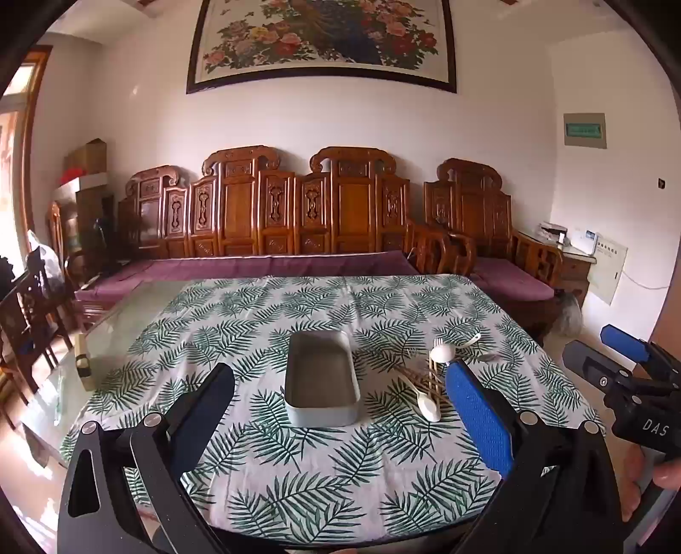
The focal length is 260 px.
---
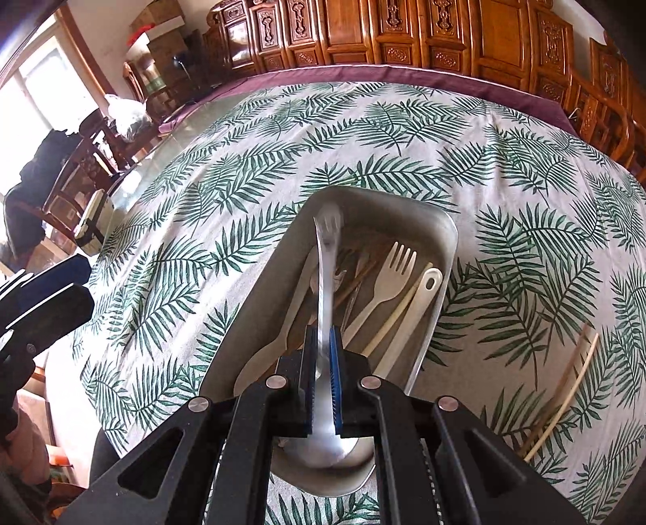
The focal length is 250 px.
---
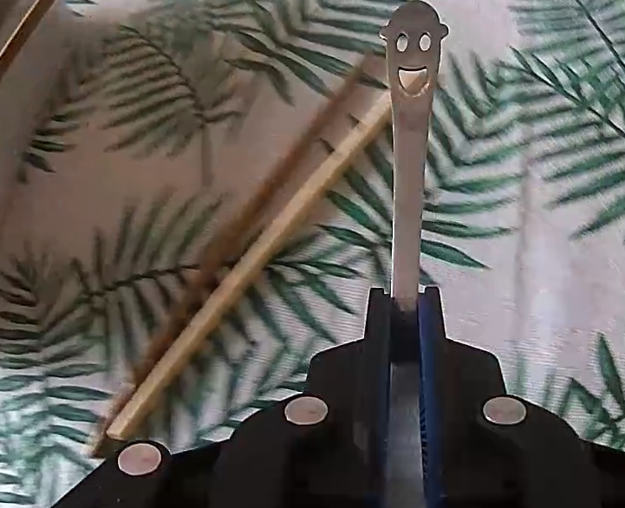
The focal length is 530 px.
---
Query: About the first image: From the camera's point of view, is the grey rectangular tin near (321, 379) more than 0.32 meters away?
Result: yes
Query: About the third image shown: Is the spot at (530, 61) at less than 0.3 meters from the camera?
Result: yes
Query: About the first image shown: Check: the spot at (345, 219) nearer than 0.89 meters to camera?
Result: no
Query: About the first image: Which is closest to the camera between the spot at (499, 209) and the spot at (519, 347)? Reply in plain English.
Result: Depth-wise, of the spot at (499, 209) and the spot at (519, 347), the nearer is the spot at (519, 347).
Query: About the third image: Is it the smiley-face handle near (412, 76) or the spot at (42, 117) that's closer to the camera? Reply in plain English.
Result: For the smiley-face handle near (412, 76) versus the spot at (42, 117), closer to the camera is the smiley-face handle near (412, 76).
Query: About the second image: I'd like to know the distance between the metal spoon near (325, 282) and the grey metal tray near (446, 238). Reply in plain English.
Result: The 3D distance between the metal spoon near (325, 282) and the grey metal tray near (446, 238) comes to 0.10 meters.
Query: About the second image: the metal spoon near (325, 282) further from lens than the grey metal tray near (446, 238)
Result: no
